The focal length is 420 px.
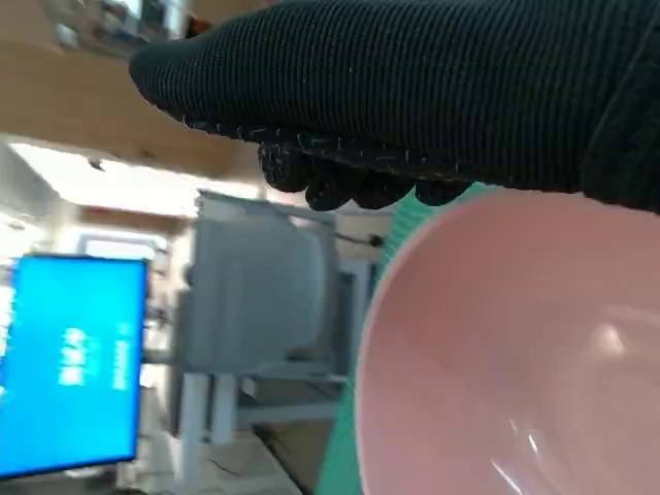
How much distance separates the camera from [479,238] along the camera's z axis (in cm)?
14.9

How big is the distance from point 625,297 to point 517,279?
33 millimetres

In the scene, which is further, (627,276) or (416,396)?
(416,396)

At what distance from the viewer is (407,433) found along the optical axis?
175 mm

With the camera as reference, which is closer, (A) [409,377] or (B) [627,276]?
(B) [627,276]

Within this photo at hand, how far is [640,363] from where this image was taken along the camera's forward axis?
0.133 m

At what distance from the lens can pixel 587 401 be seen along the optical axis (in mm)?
147

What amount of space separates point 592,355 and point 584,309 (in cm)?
1.7

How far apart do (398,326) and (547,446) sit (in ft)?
0.230

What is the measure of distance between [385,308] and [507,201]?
0.225 feet

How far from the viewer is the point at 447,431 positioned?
17.3cm

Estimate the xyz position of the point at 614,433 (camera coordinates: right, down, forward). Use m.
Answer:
(0.095, 0.062, 0.137)

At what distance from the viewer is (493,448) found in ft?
0.547

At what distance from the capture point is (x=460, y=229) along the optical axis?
149 millimetres

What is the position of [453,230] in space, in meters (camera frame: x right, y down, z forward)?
(0.045, -0.006, 0.150)

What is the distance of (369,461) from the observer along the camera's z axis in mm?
174
